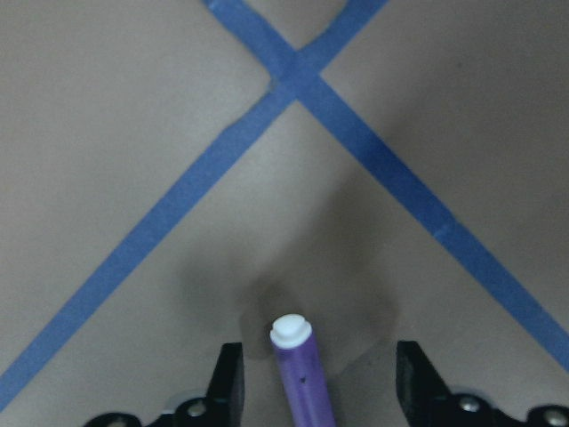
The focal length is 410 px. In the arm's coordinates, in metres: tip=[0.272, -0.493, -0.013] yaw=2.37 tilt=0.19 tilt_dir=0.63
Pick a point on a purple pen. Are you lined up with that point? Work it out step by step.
Purple pen: at (293, 338)
Where the gripper would land: (318, 363)
Offset right in the picture ≈ -0.010 m
Offset up in the picture ≈ 0.017 m
Picture right, in the arm's axes = (cos(yaw), sin(yaw)) = (cos(2.37), sin(2.37)) = (-0.717, 0.697)
Picture up, in the arm's axes = (-sin(yaw), cos(yaw)) = (-0.697, -0.717)
Move = offset right * picture right + offset up * picture up = -0.010 * (-0.717, 0.697) + 0.017 * (-0.697, -0.717) = (-0.005, -0.019) m
Target = tip + move = (0.272, -0.493) + (-0.005, -0.019) = (0.267, -0.512) m
Distance to move = sqrt((-0.005)^2 + (-0.019)^2) = 0.01965 m
Lined up (within 0.02 m)? 0.01965 < 0.02, so yes
